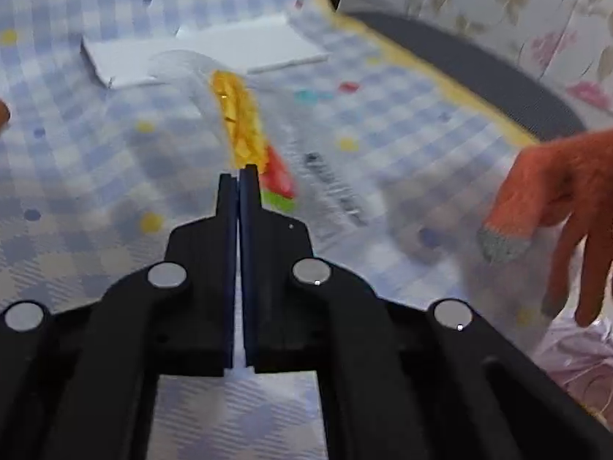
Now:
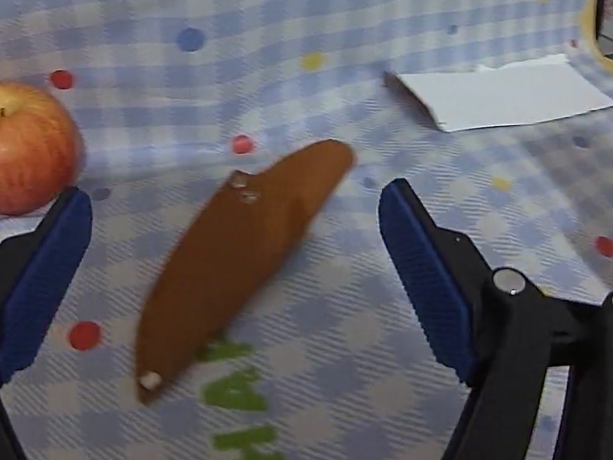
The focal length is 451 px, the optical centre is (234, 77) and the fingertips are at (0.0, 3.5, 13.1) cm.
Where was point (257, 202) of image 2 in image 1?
out of view
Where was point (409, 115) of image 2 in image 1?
[90, 76]
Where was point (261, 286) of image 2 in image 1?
out of view
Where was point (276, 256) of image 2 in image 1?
out of view
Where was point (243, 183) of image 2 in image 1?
out of view
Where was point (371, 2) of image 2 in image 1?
out of view
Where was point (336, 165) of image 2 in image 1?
out of view
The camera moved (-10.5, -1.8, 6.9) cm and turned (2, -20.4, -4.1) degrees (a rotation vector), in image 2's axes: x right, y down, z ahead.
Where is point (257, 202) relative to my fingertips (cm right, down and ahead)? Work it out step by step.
Same point in image 1: out of view, so can't triangulate
Estimated depth: about 20.4 cm
Right of the camera: about 1.0 cm
Down from the camera: about 5.8 cm
From the fingertips = (right, down, depth) - fingertips = (1.0, 5.8, 20.4) - (0.0, 3.5, 13.1) = (1.0, 2.3, 7.3) cm
If I closed now, would that point be between the fingertips? no
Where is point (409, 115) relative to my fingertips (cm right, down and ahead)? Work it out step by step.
Same point in image 1: (90, 76)
Lens distortion: too large to triangulate
Estimated depth: about 29.0 cm
Right of the camera: about 11.9 cm
Down from the camera: about 2.6 cm
From the fingertips = (right, down, depth) - fingertips = (11.9, 2.6, 29.0) - (0.0, 3.5, 13.1) = (11.9, -0.9, 15.9) cm
If I closed now, would that point be between the fingertips? no
